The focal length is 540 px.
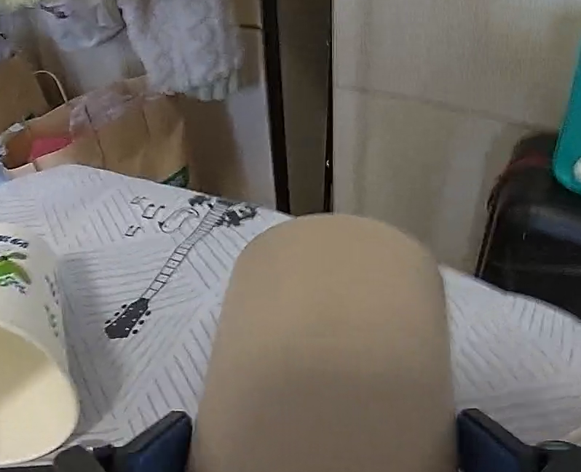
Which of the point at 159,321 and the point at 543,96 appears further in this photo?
the point at 543,96

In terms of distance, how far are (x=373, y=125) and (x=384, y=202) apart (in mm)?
139

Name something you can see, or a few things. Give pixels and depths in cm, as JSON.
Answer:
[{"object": "brown cup", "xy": [326, 373], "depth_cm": 11.1}]

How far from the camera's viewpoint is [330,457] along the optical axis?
9.9 centimetres

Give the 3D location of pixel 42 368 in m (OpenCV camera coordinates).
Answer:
(-0.087, 0.044, 0.171)

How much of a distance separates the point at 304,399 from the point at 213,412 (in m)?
0.023

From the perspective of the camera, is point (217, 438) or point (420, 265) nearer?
point (217, 438)

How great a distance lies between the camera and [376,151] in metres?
0.820

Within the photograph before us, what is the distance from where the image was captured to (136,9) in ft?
2.513

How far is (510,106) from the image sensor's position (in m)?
0.680

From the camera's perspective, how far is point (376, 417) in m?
0.104

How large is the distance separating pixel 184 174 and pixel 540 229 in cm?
63.2

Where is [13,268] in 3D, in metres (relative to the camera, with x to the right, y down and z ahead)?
(-0.101, 0.009, 0.180)

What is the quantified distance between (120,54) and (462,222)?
793 millimetres

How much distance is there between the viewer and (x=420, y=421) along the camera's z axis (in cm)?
10.6

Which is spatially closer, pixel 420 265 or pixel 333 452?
pixel 333 452

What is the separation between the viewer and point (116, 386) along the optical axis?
20.1 cm

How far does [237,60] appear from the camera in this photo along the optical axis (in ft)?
2.868
